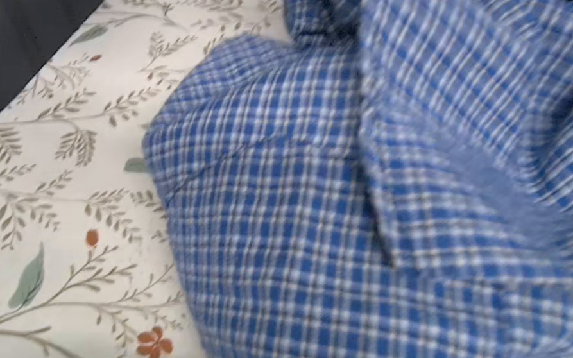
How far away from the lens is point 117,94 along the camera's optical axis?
0.271m

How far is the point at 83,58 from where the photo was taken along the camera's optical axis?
11.66 inches

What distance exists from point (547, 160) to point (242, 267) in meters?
0.126

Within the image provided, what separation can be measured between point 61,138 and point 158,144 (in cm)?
11.7

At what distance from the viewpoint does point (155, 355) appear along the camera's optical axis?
0.164m

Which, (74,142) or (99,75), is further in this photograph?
(99,75)

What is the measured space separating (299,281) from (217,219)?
3.4 centimetres

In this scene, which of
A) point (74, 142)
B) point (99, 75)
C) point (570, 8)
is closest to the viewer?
point (570, 8)

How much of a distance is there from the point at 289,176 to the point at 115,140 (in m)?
0.151

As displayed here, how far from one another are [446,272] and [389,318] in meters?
0.018

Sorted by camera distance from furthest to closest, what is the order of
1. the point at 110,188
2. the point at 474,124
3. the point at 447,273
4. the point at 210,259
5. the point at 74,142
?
the point at 74,142
the point at 110,188
the point at 474,124
the point at 210,259
the point at 447,273

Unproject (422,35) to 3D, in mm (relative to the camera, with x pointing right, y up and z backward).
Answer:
(39, 39, -141)

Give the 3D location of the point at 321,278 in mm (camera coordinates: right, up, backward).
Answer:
(9, -26, -121)

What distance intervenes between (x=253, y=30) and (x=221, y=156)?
19.8 centimetres

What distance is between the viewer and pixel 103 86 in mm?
276

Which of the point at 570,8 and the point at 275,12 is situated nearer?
the point at 570,8

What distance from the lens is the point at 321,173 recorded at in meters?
0.134

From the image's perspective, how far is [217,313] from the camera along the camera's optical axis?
0.435 ft

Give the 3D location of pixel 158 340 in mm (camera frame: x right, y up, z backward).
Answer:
(-53, -63, -168)

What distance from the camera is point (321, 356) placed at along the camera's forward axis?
112 millimetres

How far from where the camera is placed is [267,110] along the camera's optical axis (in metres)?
0.148

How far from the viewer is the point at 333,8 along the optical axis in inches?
7.35

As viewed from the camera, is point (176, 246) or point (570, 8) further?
point (570, 8)
